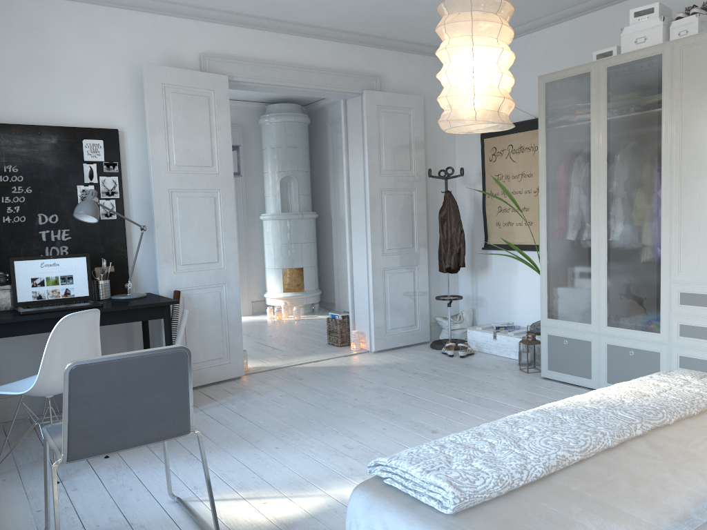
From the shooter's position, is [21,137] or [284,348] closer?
[21,137]

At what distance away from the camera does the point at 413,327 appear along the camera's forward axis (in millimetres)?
5822

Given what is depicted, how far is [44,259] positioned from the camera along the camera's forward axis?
3.74m

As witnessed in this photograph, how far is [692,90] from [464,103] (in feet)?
5.74

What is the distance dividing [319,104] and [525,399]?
540cm

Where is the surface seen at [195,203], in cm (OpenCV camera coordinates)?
(-116, -54, 451)

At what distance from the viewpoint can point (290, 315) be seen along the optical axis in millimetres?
8011

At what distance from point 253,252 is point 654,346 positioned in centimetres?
554

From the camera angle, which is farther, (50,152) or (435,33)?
(435,33)

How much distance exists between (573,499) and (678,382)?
3.30 feet

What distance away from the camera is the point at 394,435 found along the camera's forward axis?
346cm

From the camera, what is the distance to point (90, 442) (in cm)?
209

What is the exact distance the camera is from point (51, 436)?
231 cm

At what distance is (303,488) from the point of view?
2.81m

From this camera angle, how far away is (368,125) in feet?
17.7

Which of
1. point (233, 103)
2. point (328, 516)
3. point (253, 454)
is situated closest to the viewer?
point (328, 516)

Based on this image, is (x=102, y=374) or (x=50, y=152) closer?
(x=102, y=374)

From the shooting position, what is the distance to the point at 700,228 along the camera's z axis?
3.49 m

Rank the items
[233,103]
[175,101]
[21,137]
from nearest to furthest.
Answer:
[21,137], [175,101], [233,103]

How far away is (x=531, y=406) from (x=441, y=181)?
2.80m

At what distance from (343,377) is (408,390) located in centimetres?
63

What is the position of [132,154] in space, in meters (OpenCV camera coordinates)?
(-1.57, -0.87, 4.37)

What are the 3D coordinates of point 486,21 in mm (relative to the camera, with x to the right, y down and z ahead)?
(539, -1032, 2482)
